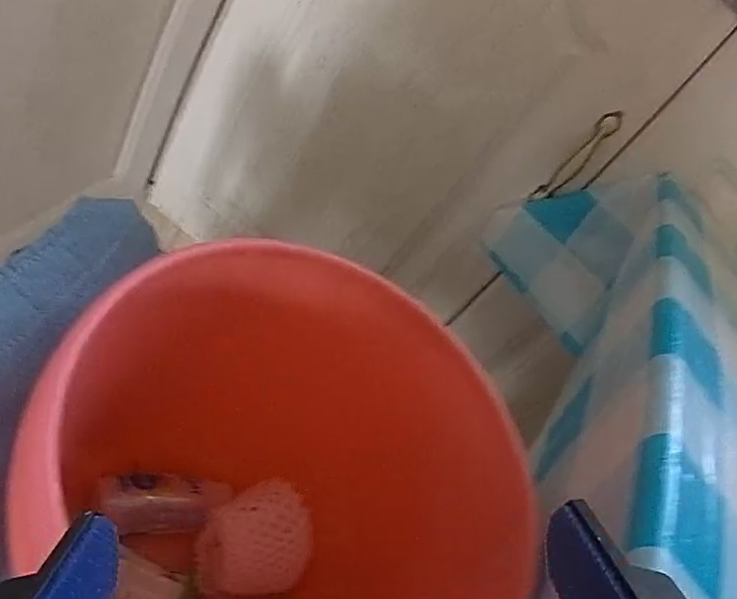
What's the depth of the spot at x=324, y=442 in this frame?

Approximately 34.7 centimetres

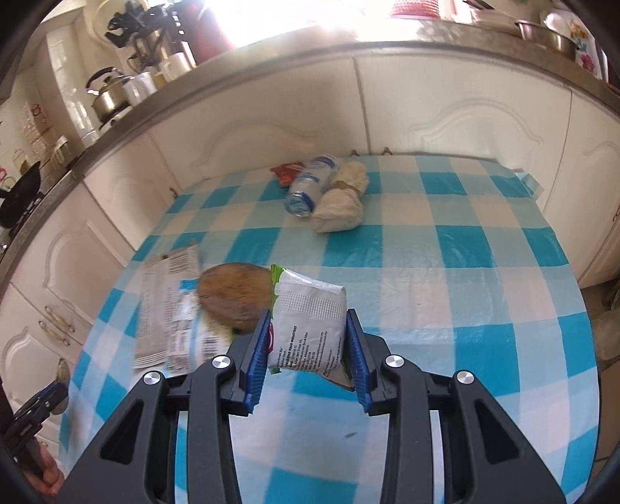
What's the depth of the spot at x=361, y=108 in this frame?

Approximately 29.6 centimetres

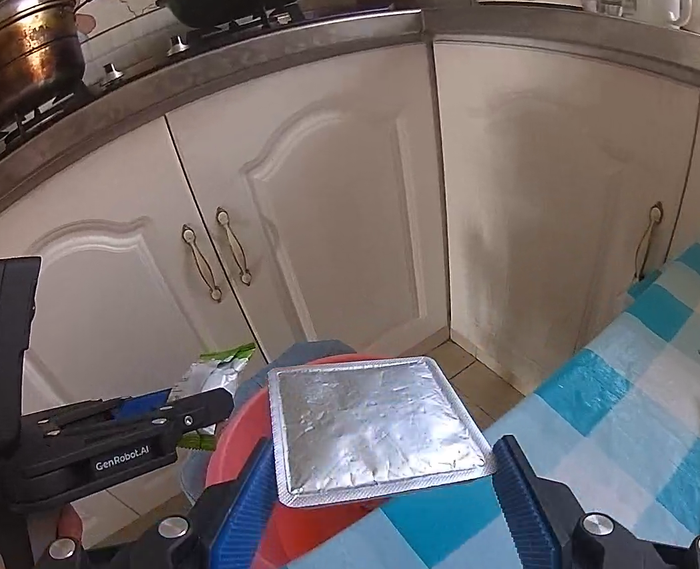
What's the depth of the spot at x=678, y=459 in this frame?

Approximately 16.2 centimetres

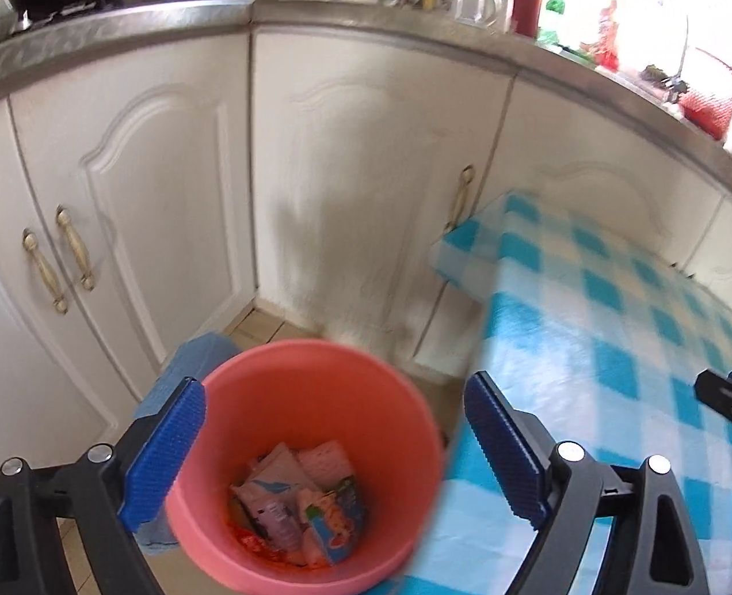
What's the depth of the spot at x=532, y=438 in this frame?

Approximately 7.5 centimetres

